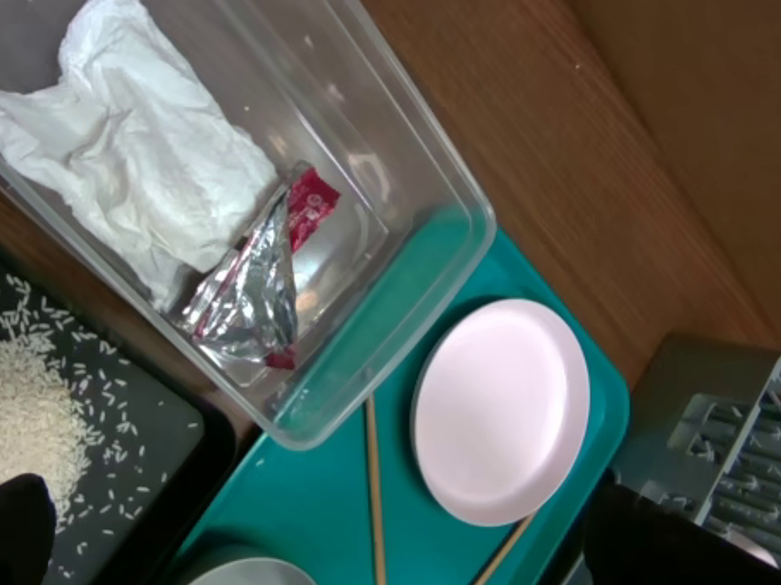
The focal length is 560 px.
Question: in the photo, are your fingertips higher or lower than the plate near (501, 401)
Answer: lower

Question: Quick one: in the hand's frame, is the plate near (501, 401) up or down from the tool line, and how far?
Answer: down by 20.7 centimetres

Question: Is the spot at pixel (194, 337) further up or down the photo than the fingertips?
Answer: up

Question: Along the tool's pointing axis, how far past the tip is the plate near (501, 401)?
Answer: ~31.9 centimetres

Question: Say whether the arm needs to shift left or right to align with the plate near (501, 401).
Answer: right

